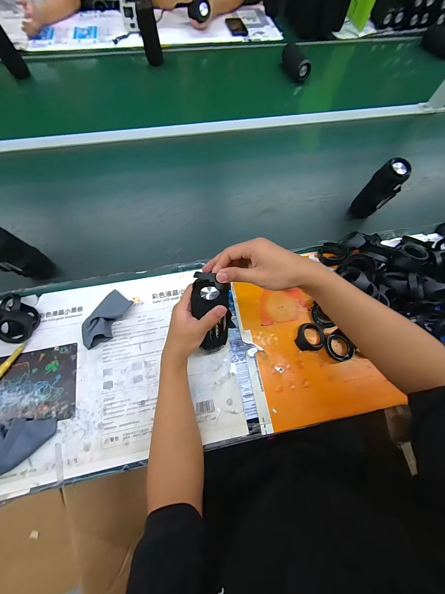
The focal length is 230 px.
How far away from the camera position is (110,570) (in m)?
0.41

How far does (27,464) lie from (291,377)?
1.689 ft

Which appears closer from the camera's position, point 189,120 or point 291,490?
point 291,490

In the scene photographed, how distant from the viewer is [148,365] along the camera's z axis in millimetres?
476

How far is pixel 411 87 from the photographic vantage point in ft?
4.00

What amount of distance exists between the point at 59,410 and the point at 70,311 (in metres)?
0.20

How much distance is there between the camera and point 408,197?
0.69 meters

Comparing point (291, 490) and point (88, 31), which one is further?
point (88, 31)

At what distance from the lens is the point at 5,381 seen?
451 millimetres

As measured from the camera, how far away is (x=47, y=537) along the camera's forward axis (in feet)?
1.65

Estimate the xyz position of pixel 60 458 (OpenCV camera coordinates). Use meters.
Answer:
(-0.295, 0.293, 0.410)

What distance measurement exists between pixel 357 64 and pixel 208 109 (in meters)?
0.81

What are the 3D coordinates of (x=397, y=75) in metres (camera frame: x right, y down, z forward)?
(0.958, -1.212, 1.236)

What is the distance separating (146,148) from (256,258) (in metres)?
0.79

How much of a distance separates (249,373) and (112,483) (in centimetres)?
36.8

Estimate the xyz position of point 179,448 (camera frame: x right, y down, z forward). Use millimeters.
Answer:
(-71, 247, 369)

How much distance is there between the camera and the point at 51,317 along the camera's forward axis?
50.2 centimetres

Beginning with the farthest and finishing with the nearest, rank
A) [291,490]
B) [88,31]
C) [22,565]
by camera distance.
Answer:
[88,31]
[22,565]
[291,490]

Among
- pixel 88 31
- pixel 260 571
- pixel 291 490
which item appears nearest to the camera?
pixel 260 571

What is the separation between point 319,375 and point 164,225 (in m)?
0.57

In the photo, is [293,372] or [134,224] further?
[134,224]

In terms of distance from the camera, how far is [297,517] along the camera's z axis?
0.40m

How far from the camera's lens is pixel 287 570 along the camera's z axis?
0.35 m
